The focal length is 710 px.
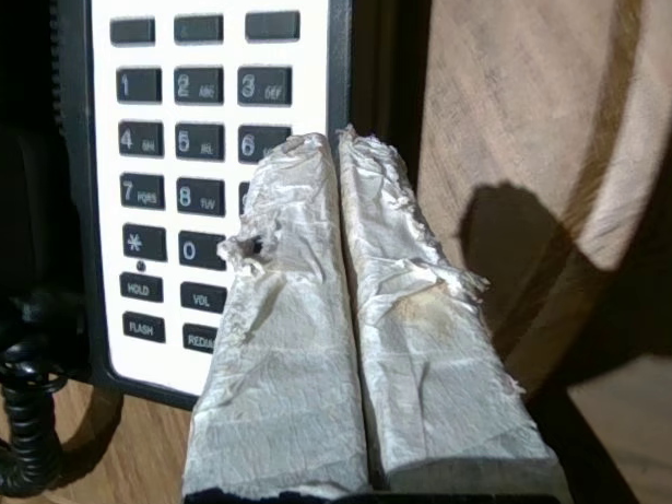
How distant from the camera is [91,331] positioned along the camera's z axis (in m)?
0.222

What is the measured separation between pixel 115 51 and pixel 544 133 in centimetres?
12.3

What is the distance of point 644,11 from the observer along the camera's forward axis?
180mm

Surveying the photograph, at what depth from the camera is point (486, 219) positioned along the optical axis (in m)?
0.205

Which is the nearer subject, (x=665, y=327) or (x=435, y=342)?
(x=435, y=342)

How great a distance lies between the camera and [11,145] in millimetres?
194

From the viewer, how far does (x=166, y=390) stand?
21.5cm

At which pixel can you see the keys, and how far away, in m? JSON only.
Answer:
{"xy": [201, 143], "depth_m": 0.189}

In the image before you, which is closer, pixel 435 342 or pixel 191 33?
pixel 435 342

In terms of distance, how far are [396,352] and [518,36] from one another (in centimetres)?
14.1

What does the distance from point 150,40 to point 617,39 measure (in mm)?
125

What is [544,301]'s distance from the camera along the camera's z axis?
195mm

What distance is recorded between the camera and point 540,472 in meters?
0.073

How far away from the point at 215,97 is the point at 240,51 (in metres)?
0.014

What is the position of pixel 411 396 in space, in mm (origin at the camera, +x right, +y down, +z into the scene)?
(8, 16, 80)

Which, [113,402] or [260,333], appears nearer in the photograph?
[260,333]

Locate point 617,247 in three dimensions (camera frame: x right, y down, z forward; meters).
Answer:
(0.071, -0.002, 0.186)

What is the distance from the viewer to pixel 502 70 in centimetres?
20.0
